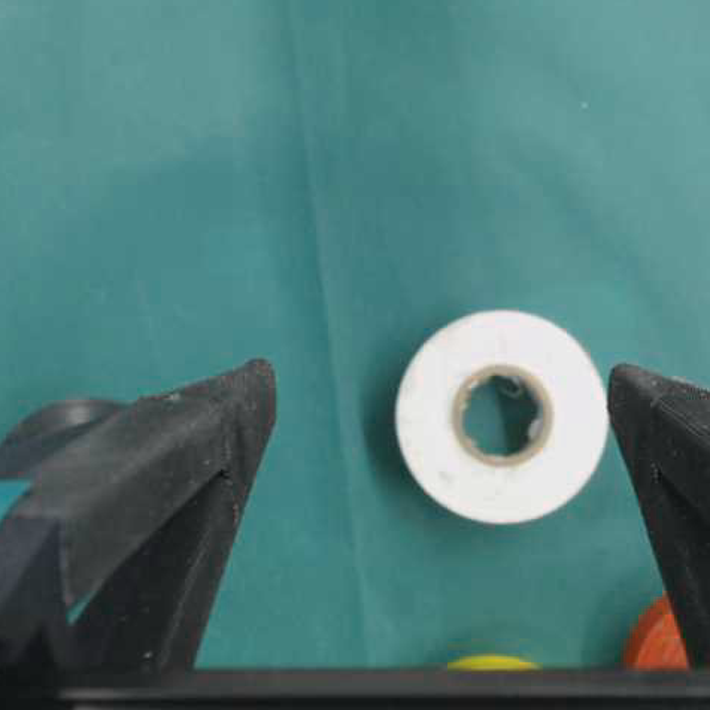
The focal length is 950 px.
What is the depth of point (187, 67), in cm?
37.2
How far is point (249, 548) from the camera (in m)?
0.356
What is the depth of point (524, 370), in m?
0.348
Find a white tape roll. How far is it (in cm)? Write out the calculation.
Pixel: (485, 487)
Edge pixels: (455, 323), (549, 512)
Size in pixels = √((549 - 455)² + (512 - 323)²) = 211 px
Real size ≈ 7.7 cm
Depth = focal length × real size / size in pixels = 950 × 7.7 / 211 = 34.7 cm
